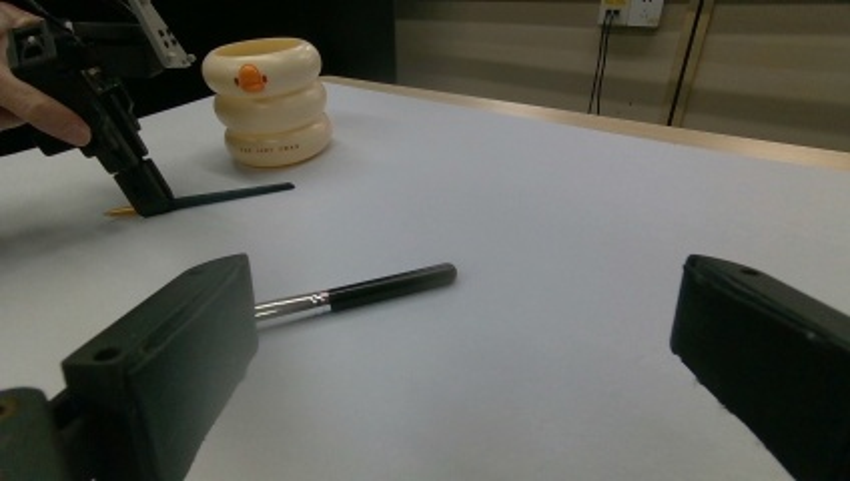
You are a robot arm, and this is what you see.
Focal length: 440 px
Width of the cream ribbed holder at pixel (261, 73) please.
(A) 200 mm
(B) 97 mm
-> (B)
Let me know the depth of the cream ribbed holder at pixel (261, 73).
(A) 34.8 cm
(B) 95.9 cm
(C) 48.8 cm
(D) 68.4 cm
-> (A)
